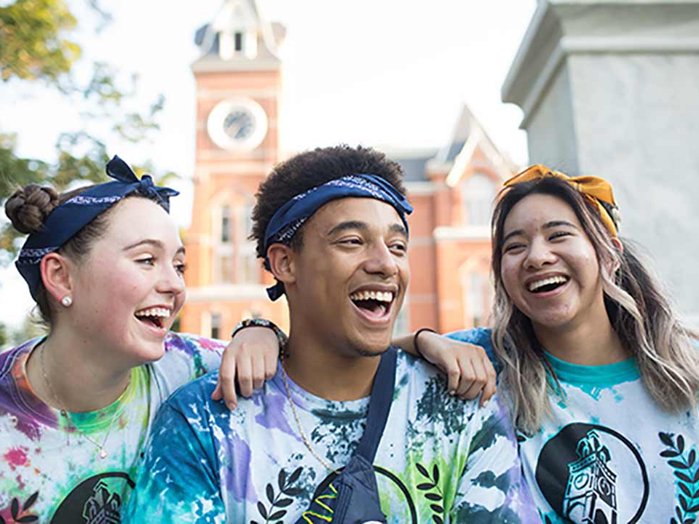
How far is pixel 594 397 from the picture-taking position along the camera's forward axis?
222 cm

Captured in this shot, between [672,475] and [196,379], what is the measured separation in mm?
1667

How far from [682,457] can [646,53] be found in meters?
1.85

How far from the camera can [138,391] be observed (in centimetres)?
229

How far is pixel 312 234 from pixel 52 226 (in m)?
0.94

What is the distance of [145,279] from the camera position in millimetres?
2126

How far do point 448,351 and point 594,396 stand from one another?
1.91 feet

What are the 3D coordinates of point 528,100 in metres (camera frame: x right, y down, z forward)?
(0.99, -0.89, 3.34)

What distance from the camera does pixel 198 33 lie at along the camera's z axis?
92.0 ft

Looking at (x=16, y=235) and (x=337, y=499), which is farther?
(x=16, y=235)

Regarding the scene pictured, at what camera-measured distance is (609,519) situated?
2023mm

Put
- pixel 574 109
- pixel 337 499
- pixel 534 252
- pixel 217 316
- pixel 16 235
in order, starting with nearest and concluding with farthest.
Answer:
pixel 337 499
pixel 534 252
pixel 574 109
pixel 16 235
pixel 217 316

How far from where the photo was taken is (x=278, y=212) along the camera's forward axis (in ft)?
7.51

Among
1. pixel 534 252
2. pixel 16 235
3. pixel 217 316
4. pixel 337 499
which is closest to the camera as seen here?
pixel 337 499

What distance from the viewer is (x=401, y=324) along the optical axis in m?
26.9

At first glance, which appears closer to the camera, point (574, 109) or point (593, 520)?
point (593, 520)

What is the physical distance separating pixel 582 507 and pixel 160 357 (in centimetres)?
155

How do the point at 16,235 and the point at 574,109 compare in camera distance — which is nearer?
the point at 574,109

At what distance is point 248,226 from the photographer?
25.4 metres

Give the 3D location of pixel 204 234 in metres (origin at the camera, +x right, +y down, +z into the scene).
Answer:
(-5.78, -1.09, 24.38)

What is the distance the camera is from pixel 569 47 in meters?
2.84

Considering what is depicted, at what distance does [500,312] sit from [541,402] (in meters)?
0.48

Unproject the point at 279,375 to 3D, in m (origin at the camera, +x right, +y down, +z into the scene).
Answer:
(-0.24, 0.39, 2.12)
